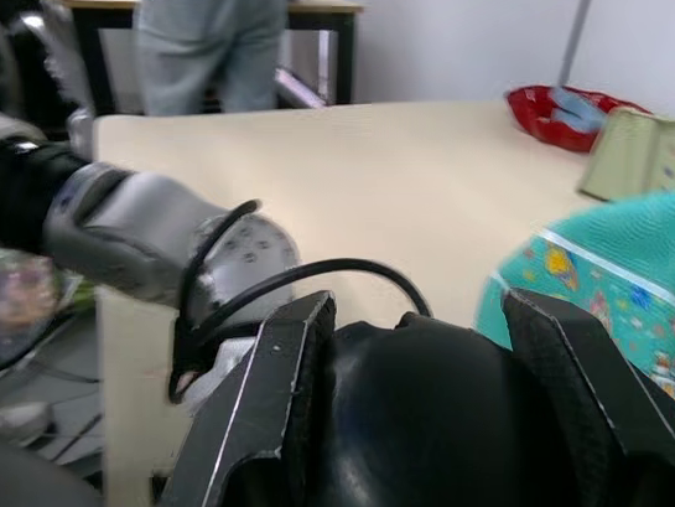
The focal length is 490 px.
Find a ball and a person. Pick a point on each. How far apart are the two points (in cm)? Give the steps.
Ball: pixel (434, 440), depth ~ 6.6 cm
Person: pixel (209, 39), depth ~ 106.9 cm
Difference in the image plane ~ 65.9 cm
Depth difference = 106.9 - 6.6 = 100.3 cm
Straight-line distance = sqrt(difference in the image plane**2 + depth difference**2) = sqrt(65.9**2 + 100.3**2) = 120.0 cm
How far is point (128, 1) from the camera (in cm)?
114.9
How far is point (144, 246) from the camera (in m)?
0.241
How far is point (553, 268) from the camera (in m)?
0.249
